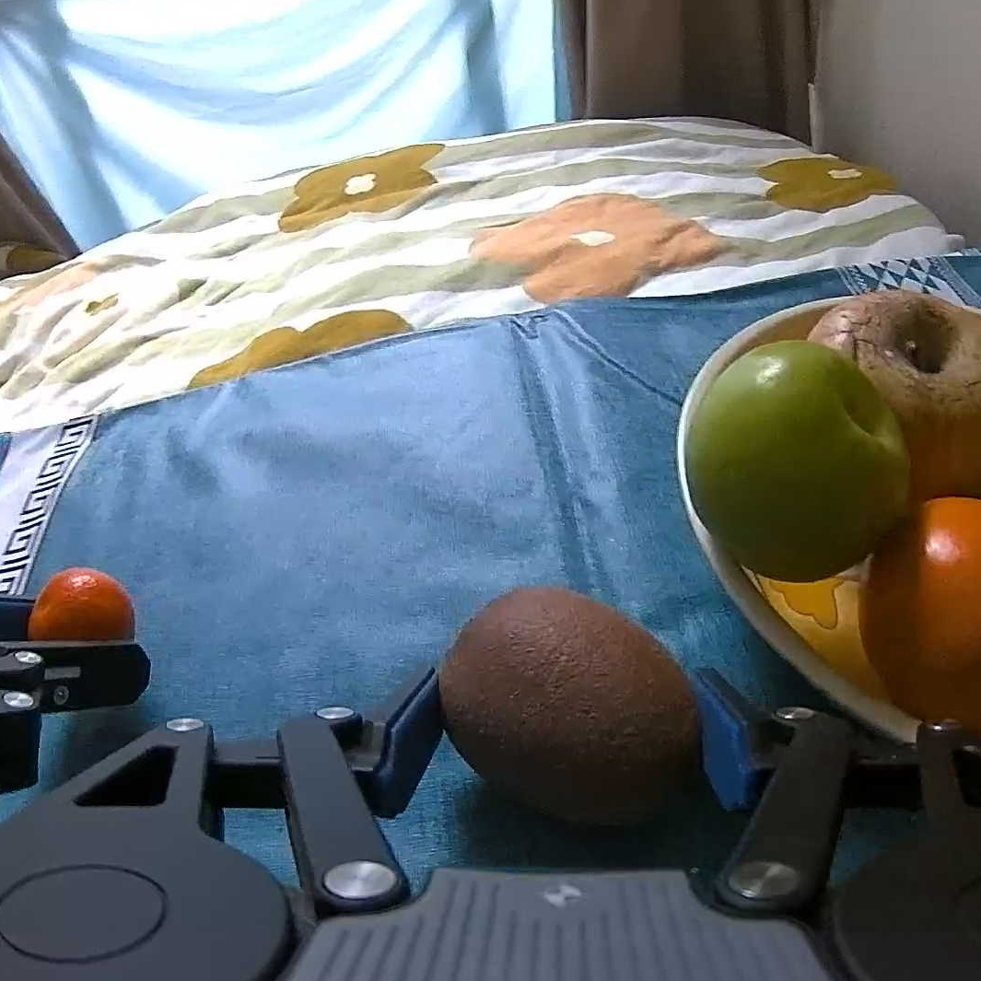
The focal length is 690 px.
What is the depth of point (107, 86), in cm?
104.3
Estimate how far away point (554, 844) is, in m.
0.150
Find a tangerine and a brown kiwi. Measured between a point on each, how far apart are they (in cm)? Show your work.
Tangerine: pixel (972, 619), depth ≈ 12.1 cm
Brown kiwi: pixel (567, 706), depth ≈ 12.1 cm
Gap across the image ≈ 8.3 cm
Depth gap = 12.1 - 12.1 = 0.0 cm
Distance = √(gap across the image² + depth gap²) = √(8.3² + 0.0²) = 8.3 cm
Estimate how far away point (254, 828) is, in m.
0.149
